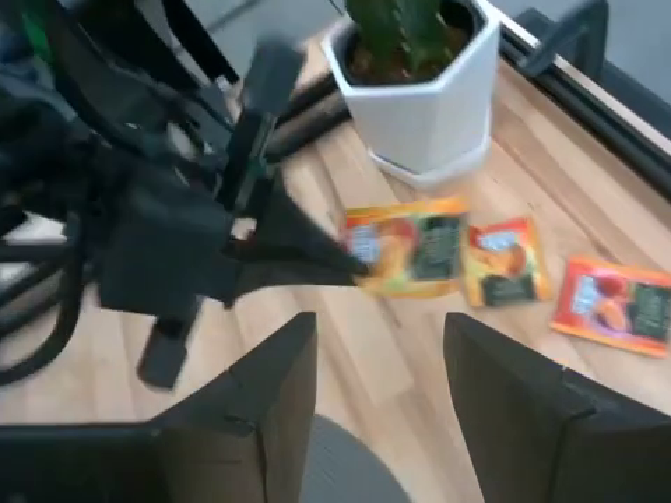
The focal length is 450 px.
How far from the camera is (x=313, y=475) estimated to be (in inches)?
14.52

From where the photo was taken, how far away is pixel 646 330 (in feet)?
1.064

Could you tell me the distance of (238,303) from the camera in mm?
477

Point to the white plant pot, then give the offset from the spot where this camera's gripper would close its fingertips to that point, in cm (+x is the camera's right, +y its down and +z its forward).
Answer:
(417, 98), offset (4.9, -13.4, 23.1)

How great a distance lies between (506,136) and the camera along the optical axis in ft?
1.467

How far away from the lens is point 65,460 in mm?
35

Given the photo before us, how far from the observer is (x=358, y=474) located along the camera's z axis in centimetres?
35.6

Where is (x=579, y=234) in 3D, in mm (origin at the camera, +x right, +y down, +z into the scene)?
(206, -15, 378)

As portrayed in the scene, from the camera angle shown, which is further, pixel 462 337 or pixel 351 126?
pixel 351 126

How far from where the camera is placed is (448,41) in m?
0.349

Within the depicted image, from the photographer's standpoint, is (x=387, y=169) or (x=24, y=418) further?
(x=24, y=418)

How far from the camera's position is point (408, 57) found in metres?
0.350

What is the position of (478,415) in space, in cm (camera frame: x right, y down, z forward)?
(2.8, 3.2, 8.7)

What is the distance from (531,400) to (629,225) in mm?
368

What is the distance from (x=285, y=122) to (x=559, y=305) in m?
0.374

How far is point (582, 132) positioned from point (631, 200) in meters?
0.084

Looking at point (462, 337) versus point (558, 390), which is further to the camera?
point (462, 337)

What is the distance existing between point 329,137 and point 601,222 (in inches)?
11.96
